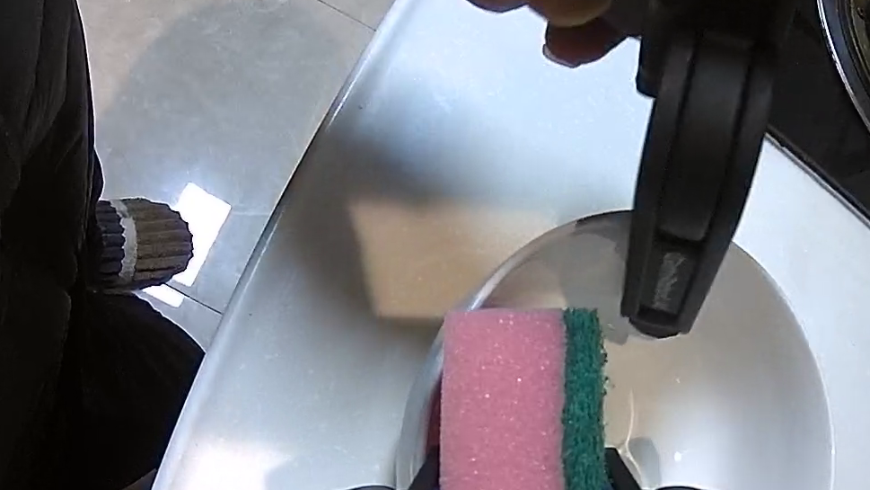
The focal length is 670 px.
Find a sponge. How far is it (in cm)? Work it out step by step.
Position in the image: (521, 396)
Opposite edges: (440, 476), (605, 476)
Size in pixels = 605 - 440 = 165 px
Physical size: about 3.0 cm
Depth = focal length * physical size / size in pixels = 670 * 3.0 / 165 = 12.2 cm
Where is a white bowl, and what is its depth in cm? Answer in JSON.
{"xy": [720, 408], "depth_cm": 27.6}
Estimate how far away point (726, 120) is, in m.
0.11
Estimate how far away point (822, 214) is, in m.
0.38
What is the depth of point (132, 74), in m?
1.06
